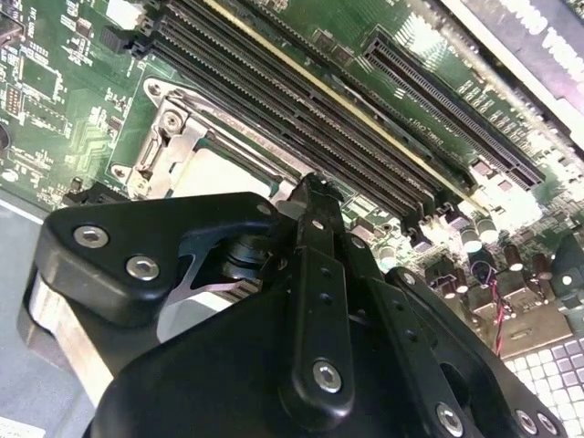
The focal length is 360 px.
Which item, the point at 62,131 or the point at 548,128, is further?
the point at 62,131

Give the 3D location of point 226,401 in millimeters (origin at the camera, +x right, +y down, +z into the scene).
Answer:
(-10, 30, 58)

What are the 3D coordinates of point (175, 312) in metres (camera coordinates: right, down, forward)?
(-0.072, 0.060, 0.228)

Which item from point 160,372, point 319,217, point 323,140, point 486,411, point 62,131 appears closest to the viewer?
point 160,372

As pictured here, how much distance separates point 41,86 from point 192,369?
16.0 centimetres

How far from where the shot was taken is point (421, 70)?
4.78 inches

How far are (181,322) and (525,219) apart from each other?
0.651ft

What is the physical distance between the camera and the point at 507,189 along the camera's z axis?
15.8 cm

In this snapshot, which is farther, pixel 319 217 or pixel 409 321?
pixel 319 217

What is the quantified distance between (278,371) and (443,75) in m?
0.118

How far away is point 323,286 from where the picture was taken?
0.280 feet

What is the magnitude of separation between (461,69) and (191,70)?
0.101 meters

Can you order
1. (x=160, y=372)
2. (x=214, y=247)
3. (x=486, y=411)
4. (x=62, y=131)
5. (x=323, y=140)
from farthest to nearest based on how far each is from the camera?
(x=62, y=131) > (x=323, y=140) > (x=214, y=247) > (x=486, y=411) > (x=160, y=372)

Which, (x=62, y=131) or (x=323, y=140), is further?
(x=62, y=131)

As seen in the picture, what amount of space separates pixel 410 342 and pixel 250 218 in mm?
53

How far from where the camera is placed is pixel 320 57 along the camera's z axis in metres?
0.130

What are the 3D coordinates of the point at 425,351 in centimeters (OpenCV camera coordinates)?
(3.0, 2.9, 7.9)

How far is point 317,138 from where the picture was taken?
152 millimetres

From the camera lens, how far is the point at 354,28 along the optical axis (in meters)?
0.124

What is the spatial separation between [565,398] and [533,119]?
151 millimetres

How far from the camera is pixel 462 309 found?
0.199 metres

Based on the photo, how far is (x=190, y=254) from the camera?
0.296 ft

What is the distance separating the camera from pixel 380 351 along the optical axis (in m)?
0.081
